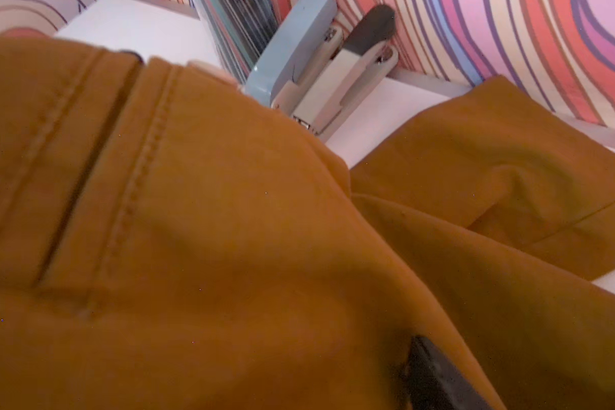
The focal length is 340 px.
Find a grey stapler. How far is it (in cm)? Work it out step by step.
Location: (365, 59)
Edges: (334, 57), (373, 88)
Apparent size = √((373 - 334)² + (88 - 57)²) = 50 px
Physical size ≈ 5.4 cm
Depth = focal length × physical size / apparent size = 340 × 5.4 / 50 = 36.7 cm
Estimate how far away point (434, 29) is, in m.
0.356
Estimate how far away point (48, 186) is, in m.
0.061
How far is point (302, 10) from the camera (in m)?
0.369
